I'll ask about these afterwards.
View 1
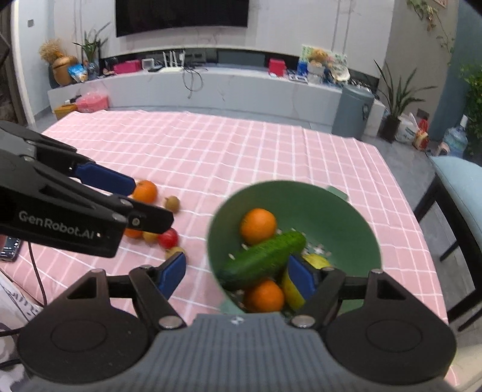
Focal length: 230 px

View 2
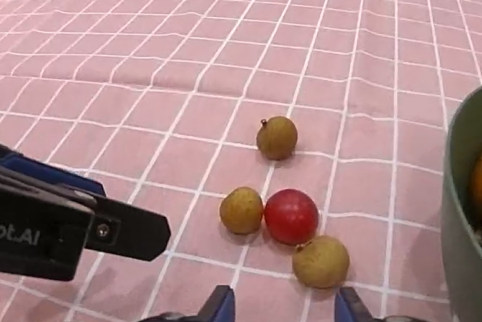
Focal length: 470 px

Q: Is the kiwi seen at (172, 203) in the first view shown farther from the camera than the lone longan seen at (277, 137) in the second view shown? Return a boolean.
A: true
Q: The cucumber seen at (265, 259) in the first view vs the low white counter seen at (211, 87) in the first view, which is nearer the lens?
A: the cucumber
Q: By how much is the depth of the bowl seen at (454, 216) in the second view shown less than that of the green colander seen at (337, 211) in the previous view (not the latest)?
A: 110 mm
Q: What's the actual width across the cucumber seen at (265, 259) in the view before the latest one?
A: 37 mm
